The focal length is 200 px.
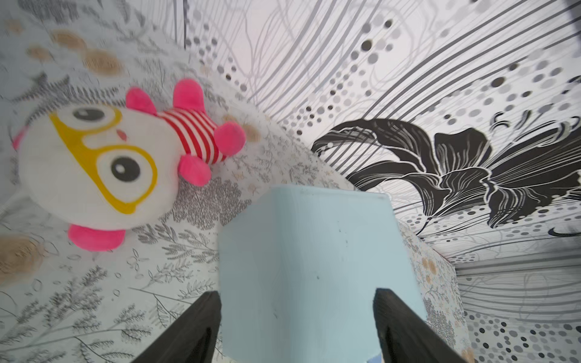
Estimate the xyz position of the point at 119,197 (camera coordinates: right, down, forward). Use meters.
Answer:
(-0.152, 0.012, 0.178)

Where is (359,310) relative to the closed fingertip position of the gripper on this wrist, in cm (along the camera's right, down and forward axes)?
(5.1, 4.4, 6.6)

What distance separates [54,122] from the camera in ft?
0.551

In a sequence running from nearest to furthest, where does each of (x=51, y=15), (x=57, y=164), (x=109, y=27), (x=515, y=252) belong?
(x=57, y=164)
(x=51, y=15)
(x=109, y=27)
(x=515, y=252)

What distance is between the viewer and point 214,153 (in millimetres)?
266

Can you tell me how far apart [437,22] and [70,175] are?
43.3 cm

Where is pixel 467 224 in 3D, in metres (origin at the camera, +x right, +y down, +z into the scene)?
(0.472, 0.107, 0.555)

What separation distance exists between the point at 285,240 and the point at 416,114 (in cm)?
35.1

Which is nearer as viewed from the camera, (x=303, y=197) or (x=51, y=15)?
(x=303, y=197)

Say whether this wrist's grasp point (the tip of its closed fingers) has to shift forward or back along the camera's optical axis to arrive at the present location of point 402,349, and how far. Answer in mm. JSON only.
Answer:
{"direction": "back", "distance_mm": 22}

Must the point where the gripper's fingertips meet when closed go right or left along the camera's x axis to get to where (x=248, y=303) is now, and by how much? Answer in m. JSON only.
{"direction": "left", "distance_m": 0.042}

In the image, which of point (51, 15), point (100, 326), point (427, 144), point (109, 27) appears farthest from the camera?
point (427, 144)

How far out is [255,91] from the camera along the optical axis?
15.69 inches

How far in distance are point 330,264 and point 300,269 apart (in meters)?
0.028

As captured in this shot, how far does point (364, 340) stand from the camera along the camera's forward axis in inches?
6.05

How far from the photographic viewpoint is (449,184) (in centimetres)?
46.9

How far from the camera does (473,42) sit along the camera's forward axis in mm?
281

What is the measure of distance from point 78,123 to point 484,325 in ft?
3.168

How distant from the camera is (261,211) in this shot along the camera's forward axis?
0.586ft

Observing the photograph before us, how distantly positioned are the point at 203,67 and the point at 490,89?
18.78 inches

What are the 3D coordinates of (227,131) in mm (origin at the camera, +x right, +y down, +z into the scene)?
(-85, -61, 261)

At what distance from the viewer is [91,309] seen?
0.626ft

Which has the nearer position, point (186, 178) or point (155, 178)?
point (155, 178)

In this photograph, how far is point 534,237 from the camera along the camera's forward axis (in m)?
0.530

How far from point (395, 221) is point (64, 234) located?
346mm

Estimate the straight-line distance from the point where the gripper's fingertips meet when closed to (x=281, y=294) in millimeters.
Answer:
60
